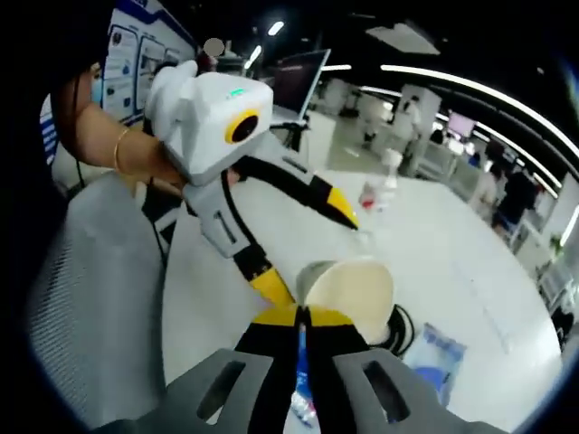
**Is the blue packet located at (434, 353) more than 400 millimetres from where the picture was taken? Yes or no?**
No.

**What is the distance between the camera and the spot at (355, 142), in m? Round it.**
4.54 metres.

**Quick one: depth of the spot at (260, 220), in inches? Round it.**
14 inches.

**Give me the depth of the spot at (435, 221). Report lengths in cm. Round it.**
49 centimetres.

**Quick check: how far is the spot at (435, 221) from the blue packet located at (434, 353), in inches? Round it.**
17 inches.

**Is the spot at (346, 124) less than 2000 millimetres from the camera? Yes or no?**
No.

